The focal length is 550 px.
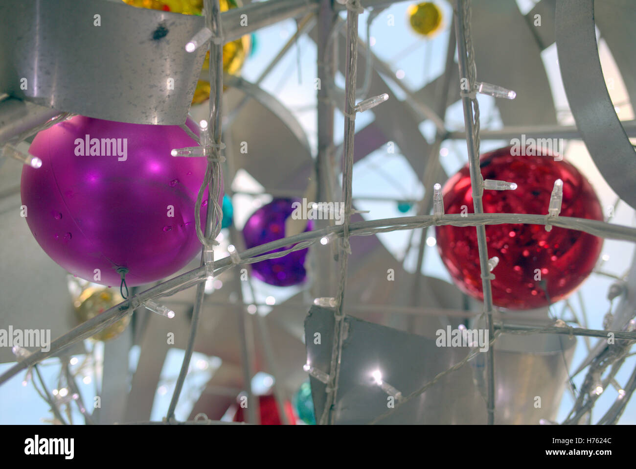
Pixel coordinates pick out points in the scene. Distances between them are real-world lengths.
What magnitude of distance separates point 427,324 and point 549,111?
8.17ft

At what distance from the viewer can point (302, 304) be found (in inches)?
207

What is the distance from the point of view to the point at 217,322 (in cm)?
740

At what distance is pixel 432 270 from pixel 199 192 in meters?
5.43

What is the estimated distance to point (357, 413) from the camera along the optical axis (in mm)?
2807

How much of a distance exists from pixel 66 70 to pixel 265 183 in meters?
4.78

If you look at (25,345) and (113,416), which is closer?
(25,345)

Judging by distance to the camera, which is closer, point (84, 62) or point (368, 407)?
point (84, 62)

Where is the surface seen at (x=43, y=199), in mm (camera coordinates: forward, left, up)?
(2109, 1050, 136)

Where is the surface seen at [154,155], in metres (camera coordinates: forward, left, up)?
(2.13, 0.63, 0.30)

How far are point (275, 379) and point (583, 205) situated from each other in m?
3.56

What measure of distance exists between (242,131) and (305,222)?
8.26 ft

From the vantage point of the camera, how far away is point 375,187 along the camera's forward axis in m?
7.64

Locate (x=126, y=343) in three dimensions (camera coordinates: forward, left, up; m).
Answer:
(5.57, 1.94, -1.10)

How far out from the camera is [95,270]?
2.23 metres

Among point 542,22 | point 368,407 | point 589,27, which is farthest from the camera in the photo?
point 542,22

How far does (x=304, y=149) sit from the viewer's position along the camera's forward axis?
6414 millimetres

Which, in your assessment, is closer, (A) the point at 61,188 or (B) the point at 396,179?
(A) the point at 61,188

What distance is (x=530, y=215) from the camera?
2027mm

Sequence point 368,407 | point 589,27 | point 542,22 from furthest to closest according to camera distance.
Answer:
point 542,22 > point 368,407 > point 589,27

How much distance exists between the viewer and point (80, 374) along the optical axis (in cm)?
546

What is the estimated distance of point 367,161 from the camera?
287 inches

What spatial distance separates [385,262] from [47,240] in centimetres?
488
